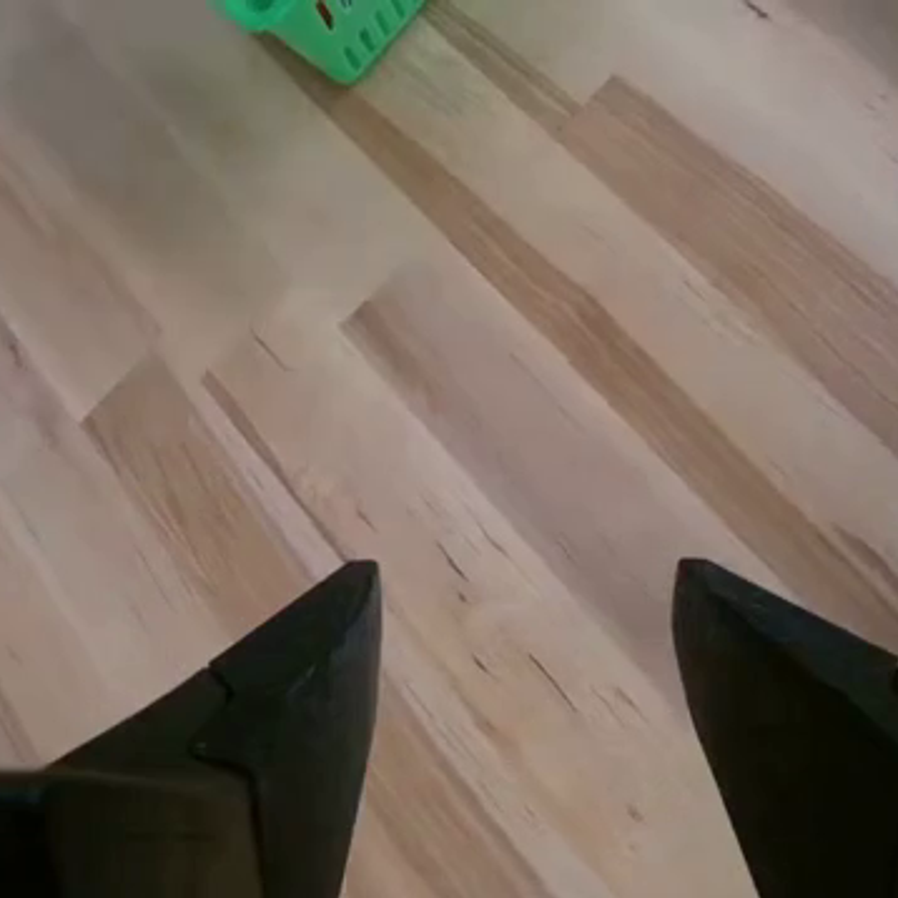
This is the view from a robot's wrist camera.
left/right + up/down from the gripper axis to the green basket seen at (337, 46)
Answer in mm. Answer in JSON. Use signs: + is left and up.
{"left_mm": 48, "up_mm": 85}
How far does the arm still need to advance before the fingertips are even with the green basket? Answer in mm. Answer in JSON.
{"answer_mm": 172}
